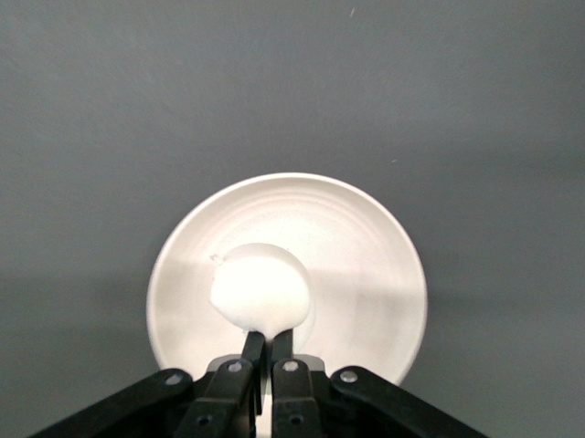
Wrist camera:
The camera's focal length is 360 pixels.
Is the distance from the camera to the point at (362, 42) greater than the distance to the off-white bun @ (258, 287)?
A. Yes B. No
A
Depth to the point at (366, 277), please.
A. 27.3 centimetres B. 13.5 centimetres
A
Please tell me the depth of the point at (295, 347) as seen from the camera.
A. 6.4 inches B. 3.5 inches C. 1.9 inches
A
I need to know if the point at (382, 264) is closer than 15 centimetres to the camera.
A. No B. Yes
A
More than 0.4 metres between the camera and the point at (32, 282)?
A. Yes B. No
B
